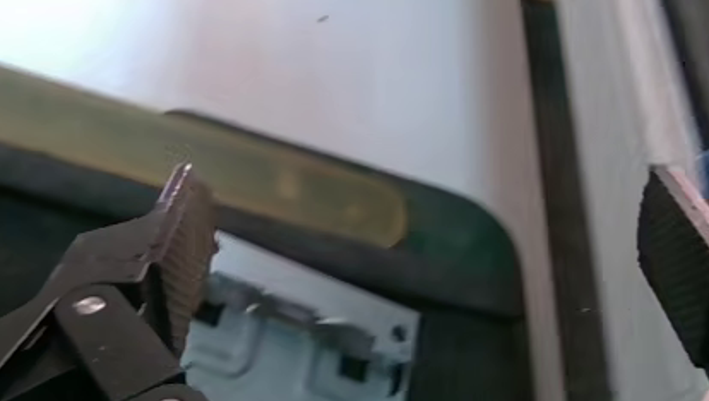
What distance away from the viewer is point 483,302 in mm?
396

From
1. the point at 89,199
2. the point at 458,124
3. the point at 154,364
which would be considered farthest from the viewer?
the point at 458,124

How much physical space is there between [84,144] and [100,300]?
25.9cm

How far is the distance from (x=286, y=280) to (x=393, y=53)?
20.8cm

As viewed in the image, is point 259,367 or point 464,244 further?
point 464,244

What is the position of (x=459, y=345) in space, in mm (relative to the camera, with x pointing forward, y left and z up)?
(383, -54, -73)

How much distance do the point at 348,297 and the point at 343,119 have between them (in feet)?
0.435

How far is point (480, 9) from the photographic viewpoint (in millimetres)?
555

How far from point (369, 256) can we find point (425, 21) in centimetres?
21.6

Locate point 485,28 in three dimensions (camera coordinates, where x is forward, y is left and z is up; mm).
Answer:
(547, -98, 128)

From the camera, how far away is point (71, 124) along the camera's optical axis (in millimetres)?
350

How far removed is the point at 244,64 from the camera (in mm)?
437

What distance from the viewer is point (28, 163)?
327mm

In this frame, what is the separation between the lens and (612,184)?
0.228m

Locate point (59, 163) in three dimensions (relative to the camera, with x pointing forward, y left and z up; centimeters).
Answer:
(33.3, 13.1, 1.7)

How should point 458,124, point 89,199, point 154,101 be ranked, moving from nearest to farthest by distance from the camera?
point 89,199
point 154,101
point 458,124

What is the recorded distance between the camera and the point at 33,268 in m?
0.311

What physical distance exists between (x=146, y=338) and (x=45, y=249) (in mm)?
240

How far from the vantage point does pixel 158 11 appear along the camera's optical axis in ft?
1.412

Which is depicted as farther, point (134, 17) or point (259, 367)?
point (134, 17)

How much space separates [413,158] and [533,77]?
0.155 metres

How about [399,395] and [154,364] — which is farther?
[399,395]

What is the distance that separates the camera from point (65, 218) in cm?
32.6
